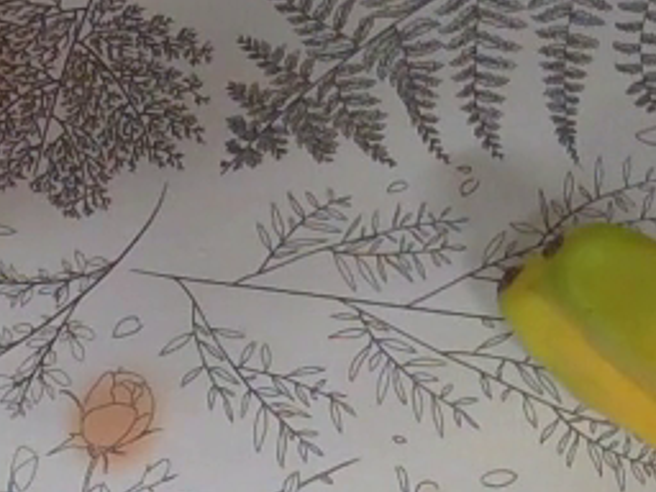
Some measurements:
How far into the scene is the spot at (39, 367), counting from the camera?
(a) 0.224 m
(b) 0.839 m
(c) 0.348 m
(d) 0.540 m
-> a
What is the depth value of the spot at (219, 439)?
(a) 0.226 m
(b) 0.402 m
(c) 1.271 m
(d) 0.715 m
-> a
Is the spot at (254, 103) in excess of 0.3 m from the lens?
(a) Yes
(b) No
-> b
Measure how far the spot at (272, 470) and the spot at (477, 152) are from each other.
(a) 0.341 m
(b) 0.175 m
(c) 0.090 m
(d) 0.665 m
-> c
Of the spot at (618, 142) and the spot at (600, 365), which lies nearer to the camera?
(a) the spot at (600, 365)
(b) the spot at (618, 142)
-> a
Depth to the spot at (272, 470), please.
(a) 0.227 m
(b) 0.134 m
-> a
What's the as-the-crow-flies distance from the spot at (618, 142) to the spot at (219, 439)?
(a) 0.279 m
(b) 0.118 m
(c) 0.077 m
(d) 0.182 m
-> b
